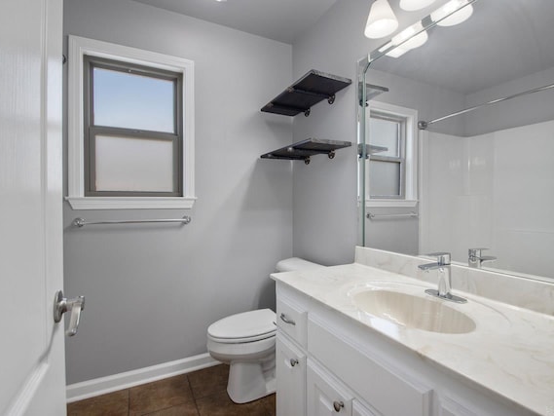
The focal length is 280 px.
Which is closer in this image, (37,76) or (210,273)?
(37,76)

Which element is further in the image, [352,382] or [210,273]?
[210,273]

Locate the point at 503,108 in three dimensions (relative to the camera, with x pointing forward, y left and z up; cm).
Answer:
(103, -84, 37)

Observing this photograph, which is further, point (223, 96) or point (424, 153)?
point (223, 96)

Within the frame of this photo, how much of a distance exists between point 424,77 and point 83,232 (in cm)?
210

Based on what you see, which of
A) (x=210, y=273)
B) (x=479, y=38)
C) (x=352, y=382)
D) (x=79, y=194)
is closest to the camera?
(x=352, y=382)

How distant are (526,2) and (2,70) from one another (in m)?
1.46

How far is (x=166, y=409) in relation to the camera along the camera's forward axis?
1656 mm

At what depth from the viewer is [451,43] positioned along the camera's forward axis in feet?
3.98

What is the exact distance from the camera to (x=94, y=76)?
6.17 ft

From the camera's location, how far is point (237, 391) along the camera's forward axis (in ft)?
5.56

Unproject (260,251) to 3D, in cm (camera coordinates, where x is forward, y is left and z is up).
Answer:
(227, 13, -35)

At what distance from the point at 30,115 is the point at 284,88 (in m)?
2.09

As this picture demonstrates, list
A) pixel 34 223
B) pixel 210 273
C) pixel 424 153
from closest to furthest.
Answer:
pixel 34 223 → pixel 424 153 → pixel 210 273

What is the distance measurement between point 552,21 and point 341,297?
1.17 meters

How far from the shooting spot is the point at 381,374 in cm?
78

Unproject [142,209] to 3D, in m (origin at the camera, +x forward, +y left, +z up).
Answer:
(1.91, 0.90, -0.01)

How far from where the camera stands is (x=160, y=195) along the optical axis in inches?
78.6

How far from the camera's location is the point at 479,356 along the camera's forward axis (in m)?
0.65

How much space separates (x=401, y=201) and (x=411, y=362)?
0.97m

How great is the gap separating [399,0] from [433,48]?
0.33 metres

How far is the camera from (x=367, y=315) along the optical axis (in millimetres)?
900

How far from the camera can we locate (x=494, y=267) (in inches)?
41.5
